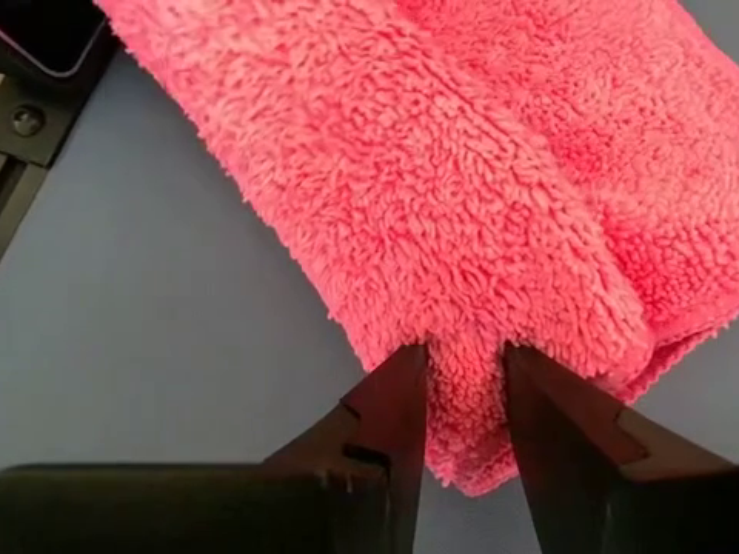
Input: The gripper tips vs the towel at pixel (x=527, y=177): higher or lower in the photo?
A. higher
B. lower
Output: B. lower
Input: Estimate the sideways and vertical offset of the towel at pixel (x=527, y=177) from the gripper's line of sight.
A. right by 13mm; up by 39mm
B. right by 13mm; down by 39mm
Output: A. right by 13mm; up by 39mm
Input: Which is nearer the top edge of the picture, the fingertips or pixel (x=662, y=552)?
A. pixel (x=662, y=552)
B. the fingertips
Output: B. the fingertips
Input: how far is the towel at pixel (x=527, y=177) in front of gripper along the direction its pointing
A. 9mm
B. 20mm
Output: A. 9mm
